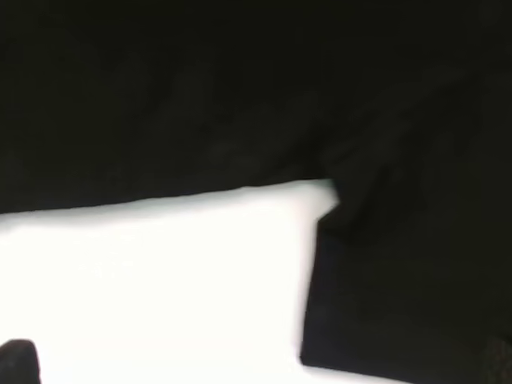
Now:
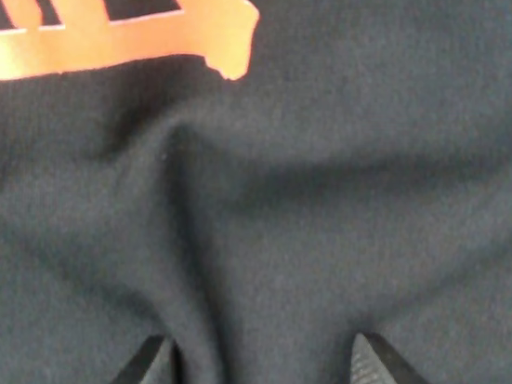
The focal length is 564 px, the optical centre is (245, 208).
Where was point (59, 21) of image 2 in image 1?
out of view
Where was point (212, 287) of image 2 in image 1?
out of view
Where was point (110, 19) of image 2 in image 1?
out of view
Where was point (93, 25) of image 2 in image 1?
out of view
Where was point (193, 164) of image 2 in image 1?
out of view
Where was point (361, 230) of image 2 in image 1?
out of view
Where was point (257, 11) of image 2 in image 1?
out of view
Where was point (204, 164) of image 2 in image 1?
out of view
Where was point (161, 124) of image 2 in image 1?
out of view
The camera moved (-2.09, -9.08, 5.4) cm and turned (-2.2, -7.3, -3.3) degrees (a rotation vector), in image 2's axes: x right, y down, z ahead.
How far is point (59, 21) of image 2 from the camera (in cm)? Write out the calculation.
Match in image 1: out of view, so can't triangulate
Estimated depth ≈ 9.7 cm
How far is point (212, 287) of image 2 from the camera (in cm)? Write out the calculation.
Match in image 1: out of view, so can't triangulate
Estimated depth ≈ 10.6 cm
